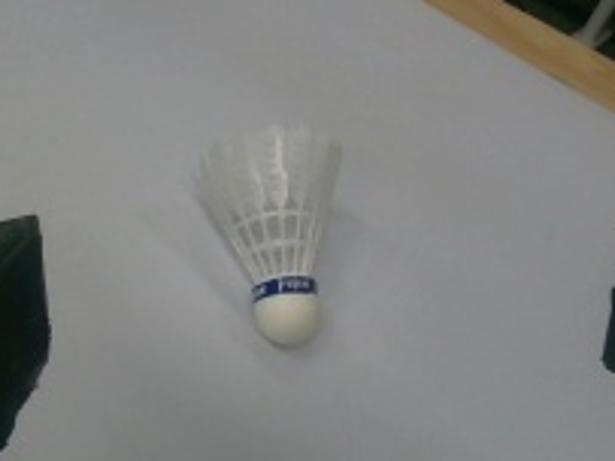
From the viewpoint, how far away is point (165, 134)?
12.81 inches

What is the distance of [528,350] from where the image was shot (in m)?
0.288

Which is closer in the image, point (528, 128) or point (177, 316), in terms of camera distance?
point (177, 316)

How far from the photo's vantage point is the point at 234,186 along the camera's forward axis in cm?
25.9

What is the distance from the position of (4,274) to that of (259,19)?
0.357m

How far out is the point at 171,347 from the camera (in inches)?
9.94

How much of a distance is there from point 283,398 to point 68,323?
0.087 meters

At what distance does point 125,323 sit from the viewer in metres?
0.255

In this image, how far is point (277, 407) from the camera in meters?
0.247

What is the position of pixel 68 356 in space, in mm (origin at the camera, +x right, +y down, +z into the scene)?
(-90, 47, 241)

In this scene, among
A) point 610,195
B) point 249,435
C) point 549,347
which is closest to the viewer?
point 249,435

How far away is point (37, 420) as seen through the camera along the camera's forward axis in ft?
0.734

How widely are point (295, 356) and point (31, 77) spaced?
202 mm

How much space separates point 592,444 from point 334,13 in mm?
290

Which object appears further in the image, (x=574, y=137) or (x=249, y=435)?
(x=574, y=137)

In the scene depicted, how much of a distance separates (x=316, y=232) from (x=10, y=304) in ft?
0.617

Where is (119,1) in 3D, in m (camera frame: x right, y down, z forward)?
(-0.114, -0.139, 0.389)

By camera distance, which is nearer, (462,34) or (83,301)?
(83,301)

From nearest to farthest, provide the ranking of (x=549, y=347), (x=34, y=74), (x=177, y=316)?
(x=177, y=316) → (x=549, y=347) → (x=34, y=74)

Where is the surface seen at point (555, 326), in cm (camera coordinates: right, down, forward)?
(10.9, 4.2, 30.0)

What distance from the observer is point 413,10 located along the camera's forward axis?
0.444m

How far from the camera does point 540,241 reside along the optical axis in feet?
1.090

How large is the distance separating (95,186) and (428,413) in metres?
0.173
